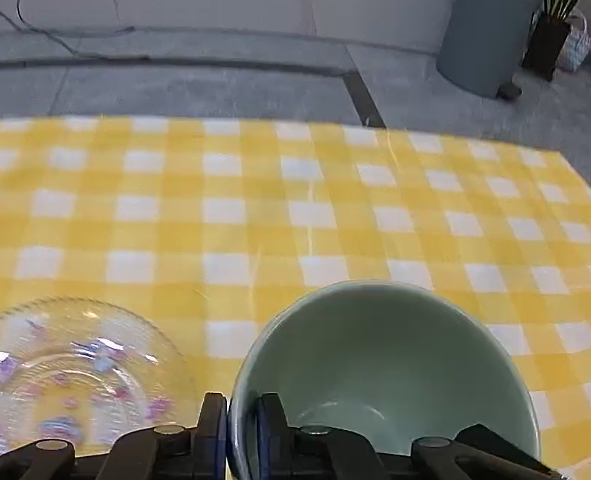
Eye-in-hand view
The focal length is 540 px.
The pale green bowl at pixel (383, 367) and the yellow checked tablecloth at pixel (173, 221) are 23.4 cm apart.
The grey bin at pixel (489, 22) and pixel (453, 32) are 13.3 cm apart.
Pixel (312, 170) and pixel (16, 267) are 24.7 cm apart.
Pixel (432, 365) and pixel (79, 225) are 27.4 cm apart.
